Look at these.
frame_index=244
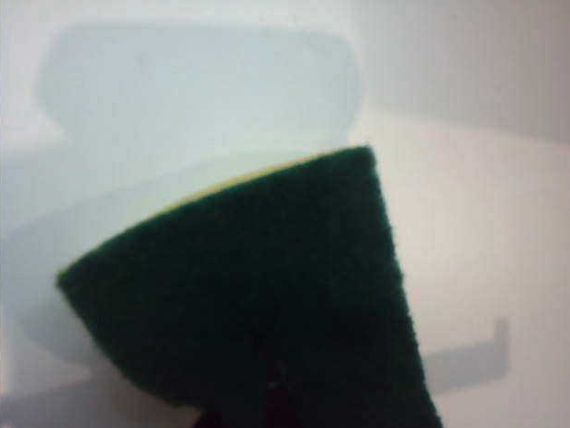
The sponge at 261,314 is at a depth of 8 centimetres.
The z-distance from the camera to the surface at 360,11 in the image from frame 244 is 13 centimetres.
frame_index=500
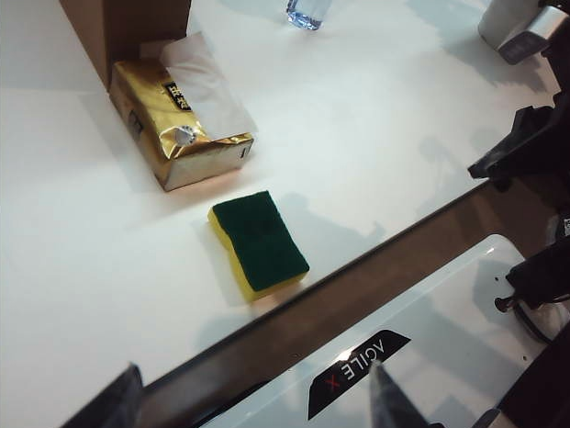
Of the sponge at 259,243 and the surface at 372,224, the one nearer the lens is the sponge at 259,243.
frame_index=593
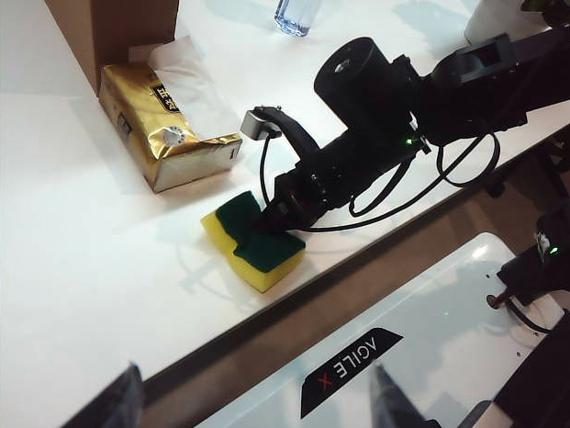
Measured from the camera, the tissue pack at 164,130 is 43 centimetres away.
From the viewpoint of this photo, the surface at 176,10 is 45 centimetres away.
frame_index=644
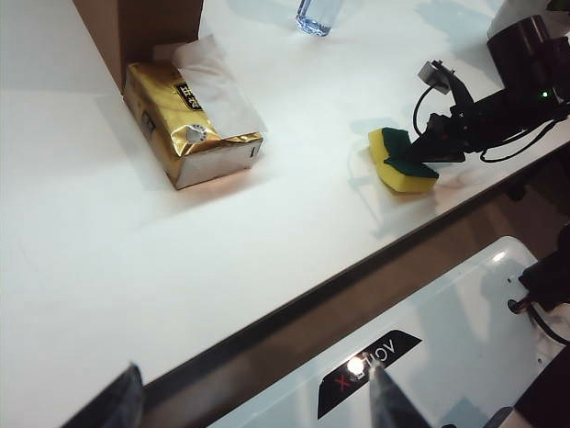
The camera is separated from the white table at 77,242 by 40 centimetres.
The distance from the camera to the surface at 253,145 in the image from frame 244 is 12 centimetres.
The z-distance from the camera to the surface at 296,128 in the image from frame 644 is 57 centimetres.
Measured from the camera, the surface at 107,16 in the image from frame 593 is 42 centimetres away.
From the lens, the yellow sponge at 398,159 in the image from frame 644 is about 56 centimetres away.
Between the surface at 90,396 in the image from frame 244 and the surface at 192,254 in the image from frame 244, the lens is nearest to the surface at 192,254 in the image from frame 244.
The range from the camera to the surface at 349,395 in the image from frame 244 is 9 centimetres.
